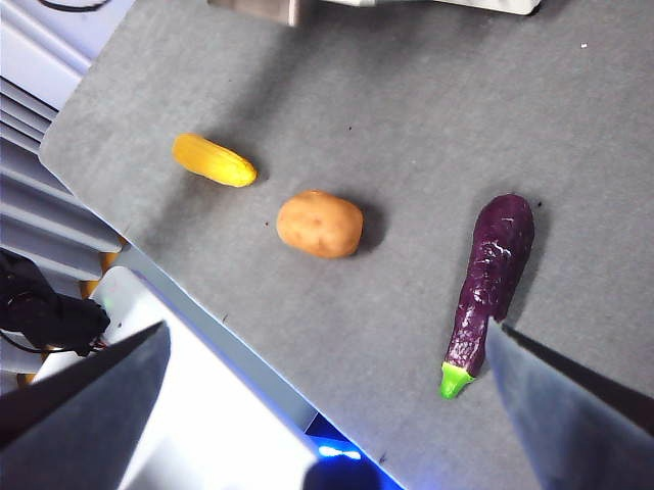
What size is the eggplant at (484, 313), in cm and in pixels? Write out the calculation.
Actual span ≈ 15.2 cm
Edge pixels: (468, 383), (513, 194)
Apparent span = √((513 - 468)² + (383 - 194)²) = 194 px
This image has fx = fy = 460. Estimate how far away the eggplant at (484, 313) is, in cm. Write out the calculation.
Distance = focal length × actual span / apparent span = 460 × 15.2 / 194 = 36.0 cm
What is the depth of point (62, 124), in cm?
77.1
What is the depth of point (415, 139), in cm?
46.2
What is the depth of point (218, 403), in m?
0.47
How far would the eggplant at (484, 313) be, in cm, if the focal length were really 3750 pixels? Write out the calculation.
Distance = focal length × actual span / apparent span = 3750 × 15.2 / 194 = 293.8 cm
